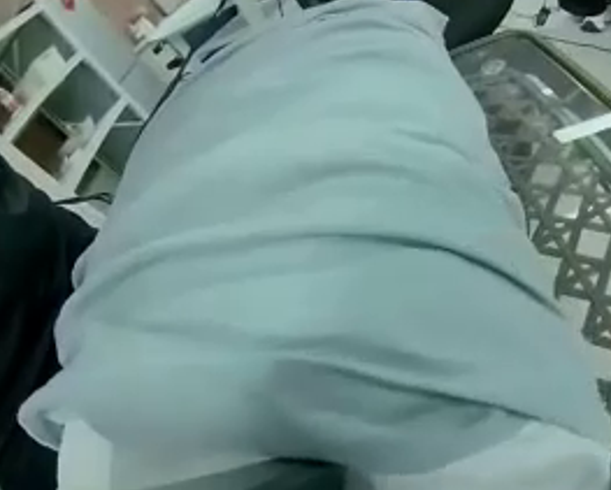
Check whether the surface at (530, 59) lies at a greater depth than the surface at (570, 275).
yep
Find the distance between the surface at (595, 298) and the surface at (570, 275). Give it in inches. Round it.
1 inch
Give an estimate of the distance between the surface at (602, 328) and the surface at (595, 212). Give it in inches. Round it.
4 inches
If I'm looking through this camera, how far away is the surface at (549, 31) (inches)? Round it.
55 inches
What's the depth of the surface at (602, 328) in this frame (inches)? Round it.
7 inches
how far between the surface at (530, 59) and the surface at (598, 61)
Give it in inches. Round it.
53 inches
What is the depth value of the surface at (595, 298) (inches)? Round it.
7 inches
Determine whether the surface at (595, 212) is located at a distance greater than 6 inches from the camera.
yep
